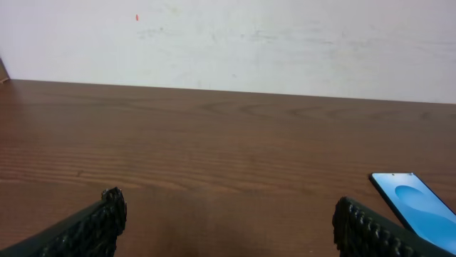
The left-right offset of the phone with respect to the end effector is 252 millimetres to the right.
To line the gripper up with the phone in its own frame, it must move 158 millimetres down.
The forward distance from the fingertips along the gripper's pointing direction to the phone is 143 millimetres.
